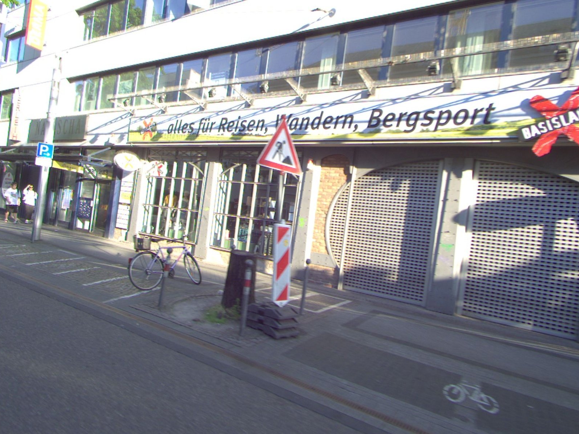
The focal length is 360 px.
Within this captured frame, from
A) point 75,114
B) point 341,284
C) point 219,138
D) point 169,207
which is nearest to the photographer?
point 341,284

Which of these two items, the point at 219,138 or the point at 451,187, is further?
the point at 219,138

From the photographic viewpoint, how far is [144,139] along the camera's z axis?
13.1 meters

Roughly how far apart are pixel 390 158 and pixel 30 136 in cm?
1752

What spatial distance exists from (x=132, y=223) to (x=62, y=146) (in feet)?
18.9

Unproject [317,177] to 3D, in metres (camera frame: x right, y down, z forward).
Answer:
(0.77, -1.06, 9.91)

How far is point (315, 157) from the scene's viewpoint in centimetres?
995

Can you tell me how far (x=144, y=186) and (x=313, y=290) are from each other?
8.50 metres

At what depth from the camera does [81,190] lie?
52.1ft

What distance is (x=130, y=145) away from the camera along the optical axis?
44.3 ft

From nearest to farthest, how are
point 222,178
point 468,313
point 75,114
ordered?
point 468,313 < point 222,178 < point 75,114

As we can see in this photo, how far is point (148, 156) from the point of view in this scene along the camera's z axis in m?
13.8

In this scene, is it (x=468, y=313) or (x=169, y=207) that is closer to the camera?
(x=468, y=313)

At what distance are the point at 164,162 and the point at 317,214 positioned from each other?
662 cm

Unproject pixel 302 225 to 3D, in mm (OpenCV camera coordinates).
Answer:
(362, 220, 9996)

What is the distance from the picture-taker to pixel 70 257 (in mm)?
9220

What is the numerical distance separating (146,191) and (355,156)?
8581mm

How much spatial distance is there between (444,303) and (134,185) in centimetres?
1182

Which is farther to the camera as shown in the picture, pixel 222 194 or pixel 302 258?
pixel 222 194

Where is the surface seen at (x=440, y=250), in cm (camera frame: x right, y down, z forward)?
(342, 72, 810)

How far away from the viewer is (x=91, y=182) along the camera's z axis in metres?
15.6

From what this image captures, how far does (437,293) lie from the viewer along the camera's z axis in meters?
8.06

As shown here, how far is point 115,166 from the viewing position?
14.5m
